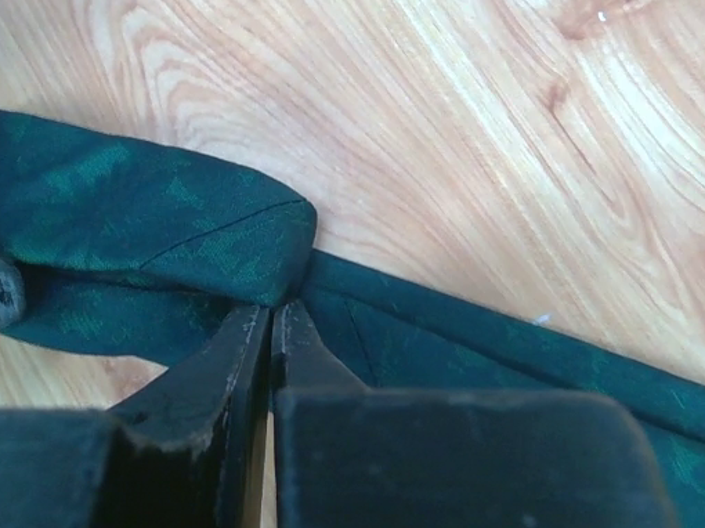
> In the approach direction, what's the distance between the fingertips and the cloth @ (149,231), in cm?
1.1cm along the approach axis.
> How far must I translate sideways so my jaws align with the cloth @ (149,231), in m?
Around 0.030m left.
